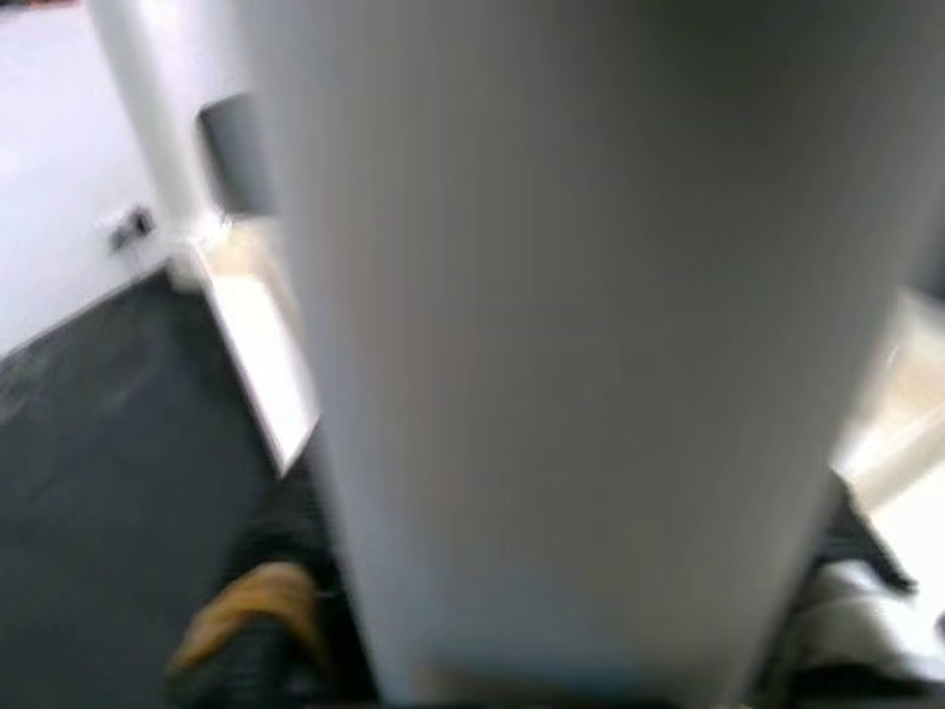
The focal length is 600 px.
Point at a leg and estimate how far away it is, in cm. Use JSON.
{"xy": [575, 341], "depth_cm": 4.2}
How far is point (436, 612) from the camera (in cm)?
6.0
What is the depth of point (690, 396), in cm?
4.4
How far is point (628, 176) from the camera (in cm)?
3.7
